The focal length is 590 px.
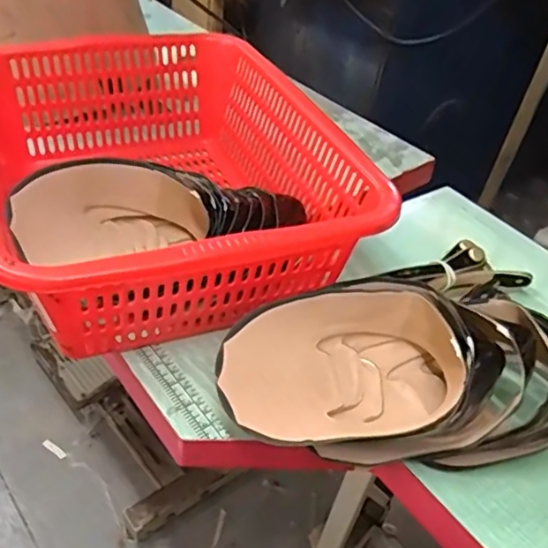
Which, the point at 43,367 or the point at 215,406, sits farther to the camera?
the point at 43,367

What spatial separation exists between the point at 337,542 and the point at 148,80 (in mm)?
674

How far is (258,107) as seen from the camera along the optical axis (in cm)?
71.7

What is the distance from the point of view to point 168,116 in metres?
0.766

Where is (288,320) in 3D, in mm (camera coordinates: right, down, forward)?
(11, 38, 472)

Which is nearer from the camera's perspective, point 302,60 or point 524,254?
point 524,254

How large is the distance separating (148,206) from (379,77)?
90.7 centimetres

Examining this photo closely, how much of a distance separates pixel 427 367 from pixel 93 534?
0.853m

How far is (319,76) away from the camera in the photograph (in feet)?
5.134

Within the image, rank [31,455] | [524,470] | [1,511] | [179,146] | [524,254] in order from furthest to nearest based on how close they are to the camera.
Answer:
[31,455], [1,511], [179,146], [524,254], [524,470]

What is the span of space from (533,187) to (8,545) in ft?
6.256

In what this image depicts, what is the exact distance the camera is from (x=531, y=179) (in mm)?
2166

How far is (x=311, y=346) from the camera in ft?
1.577

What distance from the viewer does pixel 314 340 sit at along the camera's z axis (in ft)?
1.587

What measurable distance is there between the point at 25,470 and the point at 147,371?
851mm

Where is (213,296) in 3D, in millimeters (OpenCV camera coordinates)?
(-50, 20, 493)

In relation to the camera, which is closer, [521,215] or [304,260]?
[304,260]

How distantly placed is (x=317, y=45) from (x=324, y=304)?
117.3 centimetres

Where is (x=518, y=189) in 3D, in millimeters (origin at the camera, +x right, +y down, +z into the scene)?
(866, -296, 2177)

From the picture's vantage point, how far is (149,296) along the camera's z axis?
455mm

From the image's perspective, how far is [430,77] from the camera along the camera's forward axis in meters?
1.469

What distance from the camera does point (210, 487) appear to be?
1.141m

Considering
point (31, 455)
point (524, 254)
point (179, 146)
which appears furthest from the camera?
point (31, 455)
